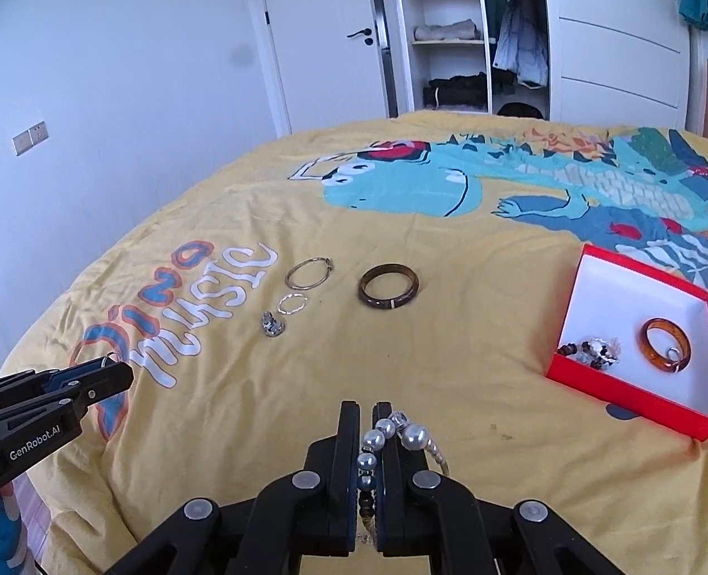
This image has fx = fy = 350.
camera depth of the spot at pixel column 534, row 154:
763 millimeters
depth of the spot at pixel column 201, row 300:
463 millimeters
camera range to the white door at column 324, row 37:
1771 millimeters
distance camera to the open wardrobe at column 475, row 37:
1249 millimeters
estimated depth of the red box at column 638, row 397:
218 millimeters
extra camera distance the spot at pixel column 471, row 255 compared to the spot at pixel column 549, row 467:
235 millimeters
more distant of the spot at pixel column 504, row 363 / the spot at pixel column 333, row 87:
the spot at pixel column 333, row 87
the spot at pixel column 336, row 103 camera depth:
2065 millimeters
